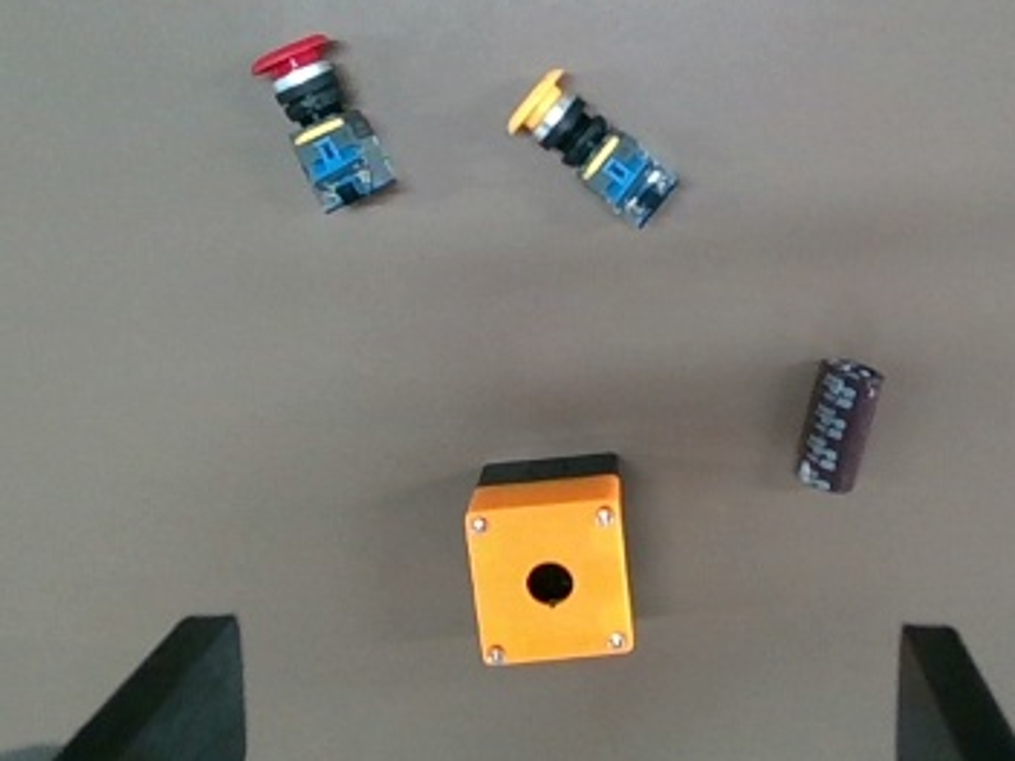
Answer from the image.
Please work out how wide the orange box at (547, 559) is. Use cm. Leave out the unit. 7.1
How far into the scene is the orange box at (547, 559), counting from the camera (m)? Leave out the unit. 0.517
